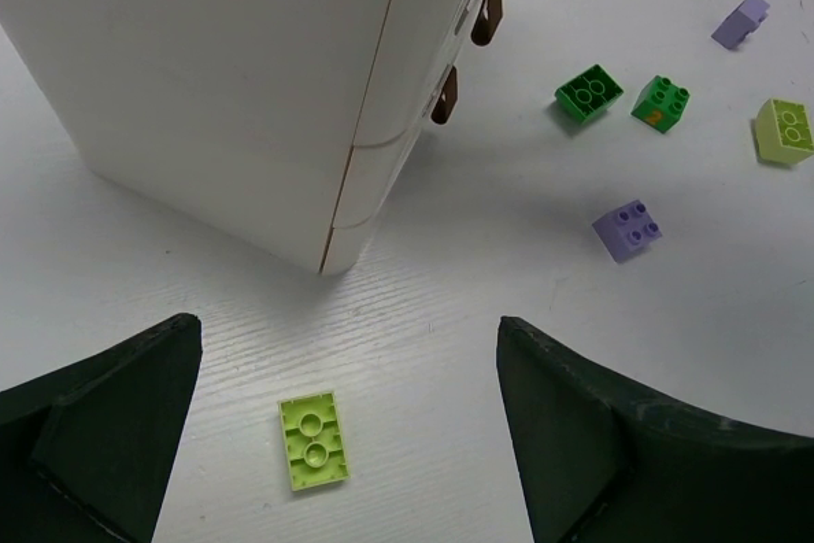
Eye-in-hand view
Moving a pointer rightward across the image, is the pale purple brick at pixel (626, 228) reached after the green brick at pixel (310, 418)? Yes.
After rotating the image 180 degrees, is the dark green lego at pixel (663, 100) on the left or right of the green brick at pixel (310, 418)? Left.
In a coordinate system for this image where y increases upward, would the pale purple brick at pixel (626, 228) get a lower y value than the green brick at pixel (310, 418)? No.
